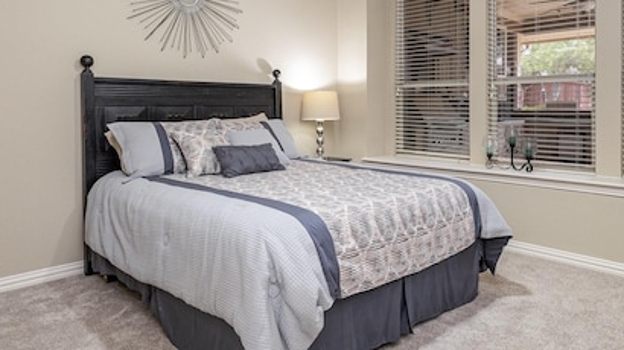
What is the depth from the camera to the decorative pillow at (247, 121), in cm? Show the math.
Edges: (221, 126), (267, 117)
Real size parallel to the image plane ≈ 34.9 cm
Size in the image = sqrt((267 - 221)^2 + (126 - 117)^2) = 47 px
Focal length ≈ 490 px
Depth = focal length * real size / size in the image = 490 * 34.9 / 47 = 363.9 cm
